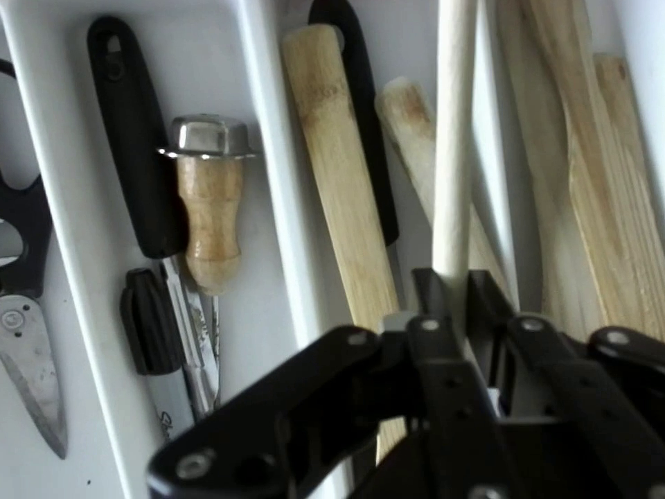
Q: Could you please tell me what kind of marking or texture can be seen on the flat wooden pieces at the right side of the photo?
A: Wood grain lines
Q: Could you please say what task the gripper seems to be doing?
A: The gripper seems to be picking up or putting away a wooden utensil in a drawer organiser.
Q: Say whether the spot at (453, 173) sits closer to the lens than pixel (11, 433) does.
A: Yes
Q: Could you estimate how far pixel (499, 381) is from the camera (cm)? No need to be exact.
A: ~13 cm
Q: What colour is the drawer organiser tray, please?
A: The drawer organiser tray is white.
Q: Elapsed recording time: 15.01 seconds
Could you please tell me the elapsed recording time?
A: The elapsed recording time is 15.01 seconds.
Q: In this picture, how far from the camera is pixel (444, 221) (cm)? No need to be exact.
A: ~16 cm
